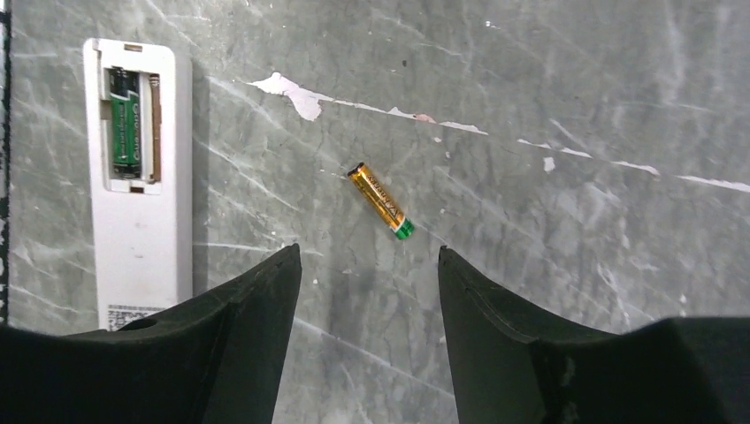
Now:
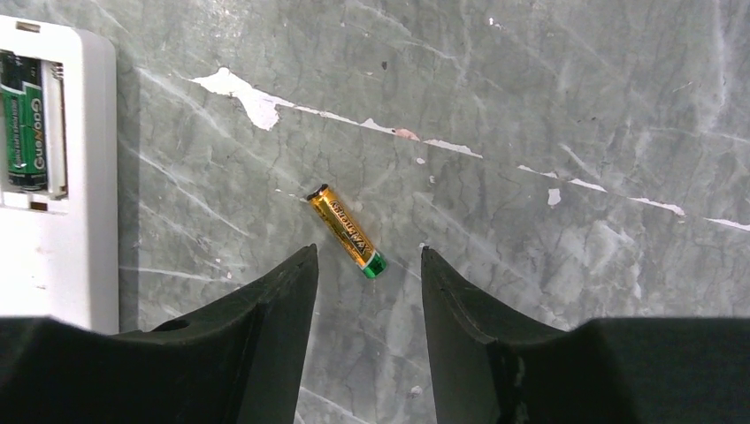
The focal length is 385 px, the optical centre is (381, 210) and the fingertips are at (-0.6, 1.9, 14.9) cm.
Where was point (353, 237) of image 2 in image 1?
[386, 205]
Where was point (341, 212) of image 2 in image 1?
[376, 184]
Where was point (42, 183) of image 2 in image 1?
[138, 171]
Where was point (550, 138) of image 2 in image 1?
[542, 115]
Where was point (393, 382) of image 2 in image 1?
[423, 333]
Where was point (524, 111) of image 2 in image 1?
[519, 94]
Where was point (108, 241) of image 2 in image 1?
[186, 219]
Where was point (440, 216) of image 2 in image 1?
[456, 185]
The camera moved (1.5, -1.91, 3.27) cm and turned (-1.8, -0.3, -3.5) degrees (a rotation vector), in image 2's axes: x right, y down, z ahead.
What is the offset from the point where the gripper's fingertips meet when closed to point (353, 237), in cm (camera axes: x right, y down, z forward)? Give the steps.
Same point in image 1: (386, 205)
Lens distortion: small
With the camera's turn undone = (386, 205) rotated by (1.8, 0.3, 3.5) degrees = (389, 193)
Disparity in y = 193 - 237 = -44 px
Pixels from centre = 193 - 210 = -17 px
Depth = (focal length · move down - pixels from centre · move ahead) / disparity = (385 · (-1.91) - (-17) · 3.27) / (-44) = (-735.35 - (-55.59)) / (-44) = -679.76 / (-44) = 15.4 cm
Right of the camera = (x - centre x) · depth / focal length = (353 - 381) · 15.4 / 385 = -1.1 cm
Down from the camera = (y - centre y) · depth / focal length = (237 - 210) · 15.4 / 385 = 1.1 cm
From the fingertips = (right, down, depth) - fingertips = (-1.1, 1.1, 15.4) - (-0.6, 1.9, 14.9) = (-0.5, -0.8, 0.5) cm
Between the fingers? maybe
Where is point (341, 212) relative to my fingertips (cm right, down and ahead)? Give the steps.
Same point in image 1: (376, 184)
Lens distortion: small
With the camera's turn undone = (376, 184) rotated by (1.8, 0.3, 3.5) degrees = (380, 172)
Disparity in y = 172 - 212 = -40 px
Pixels from centre = 172 - 210 = -38 px
Depth = (focal length · move down - pixels from centre · move ahead) / disparity = (385 · (-1.91) - (-38) · 3.27) / (-40) = (-735.35 - (-124.26)) / (-40) = -611.09 / (-40) = 15.3 cm
Right of the camera = (x - centre x) · depth / focal length = (341 - 381) · 15.3 / 385 = -1.6 cm
Down from the camera = (y - centre y) · depth / focal length = (212 - 210) · 15.3 / 385 = 0.1 cm
From the fingertips = (right, down, depth) - fingertips = (-1.6, 0.1, 15.3) - (-0.6, 1.9, 14.9) = (-1.0, -1.8, 0.4) cm
Between the fingers? no
